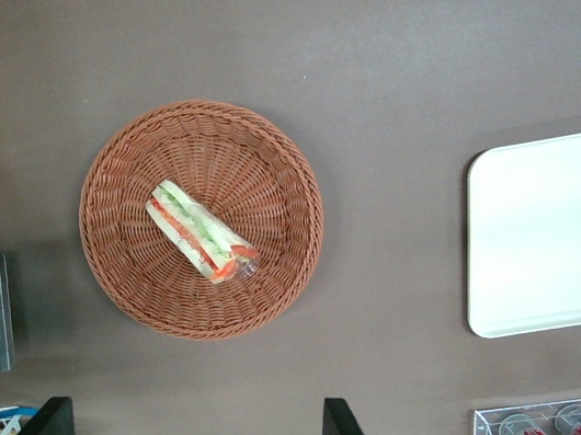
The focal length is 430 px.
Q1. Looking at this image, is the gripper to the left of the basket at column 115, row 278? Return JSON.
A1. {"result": false}

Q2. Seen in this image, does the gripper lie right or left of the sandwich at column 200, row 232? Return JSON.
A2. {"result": "right"}

